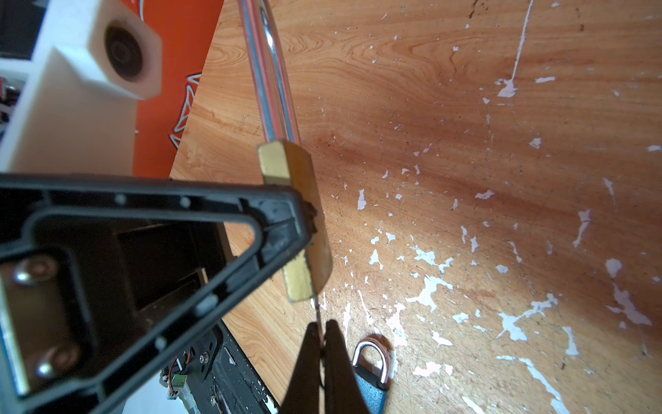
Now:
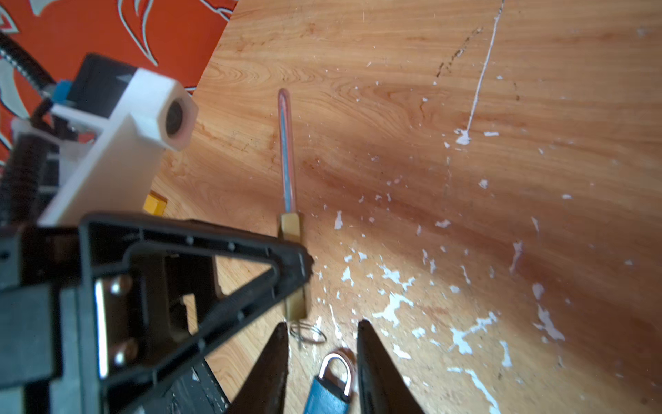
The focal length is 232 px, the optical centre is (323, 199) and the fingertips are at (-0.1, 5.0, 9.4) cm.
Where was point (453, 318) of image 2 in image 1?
[502, 302]
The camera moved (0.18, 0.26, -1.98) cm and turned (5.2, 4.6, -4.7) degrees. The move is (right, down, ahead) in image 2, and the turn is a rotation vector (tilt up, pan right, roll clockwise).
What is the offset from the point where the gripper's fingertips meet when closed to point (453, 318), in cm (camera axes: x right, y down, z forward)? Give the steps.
Match in image 1: (502, 302)
Lens distortion: small
Without the rotation = (502, 302) rotated by (-5.2, -4.6, 4.7) degrees = (472, 335)
Disparity in x = 472 − 453 = 19 px
Pixels from centre = 472 − 323 = 149 px
Depth = (focal length × move right − pixels from centre × move ahead) ÷ disparity = (232 × 0.18 − 149 × (-1.98)) ÷ 19 = (41.76 − (-295.02)) ÷ 19 = 336.78 ÷ 19 = 17.7 cm
Right of the camera ≈ 10.0 cm
Down from the camera ≈ 8.5 cm
From the fingertips = (right, down, depth) − fingertips = (10.0, 8.5, 17.7) − (-0.1, 5.0, 9.4) = (10.1, 3.5, 8.3) cm
Between the fingers? no
